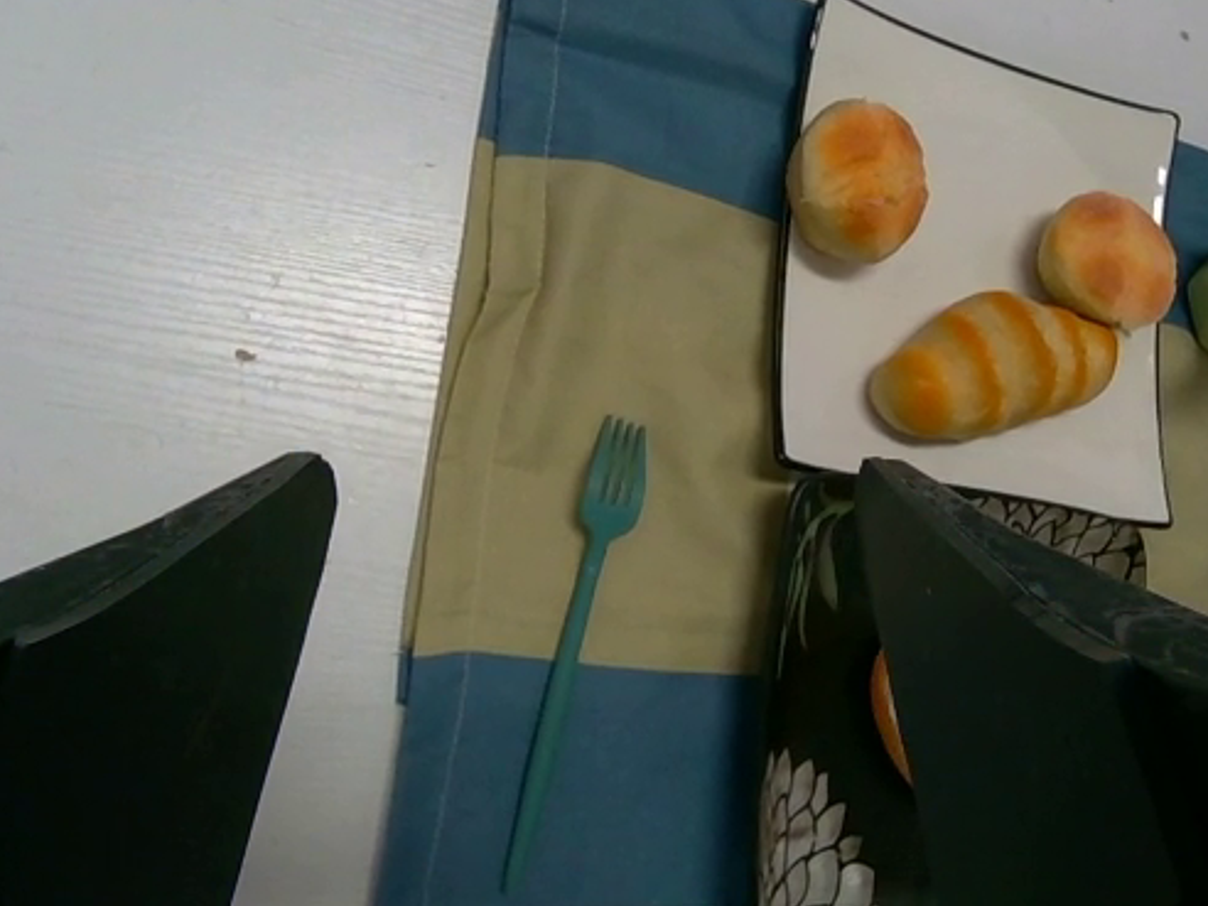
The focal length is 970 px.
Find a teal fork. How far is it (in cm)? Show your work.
Pixel: (619, 470)
Edge pixels: (507, 890), (631, 425)
Apparent span = √((631 − 507)² + (890 − 425)²) = 481 px
Physical span ≈ 17.7 cm
Distance = focal length × physical span ÷ apparent span = 970 × 17.7 ÷ 481 = 35.7 cm
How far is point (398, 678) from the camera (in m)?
0.347
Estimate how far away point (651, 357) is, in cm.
39.6
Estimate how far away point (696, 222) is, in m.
0.410
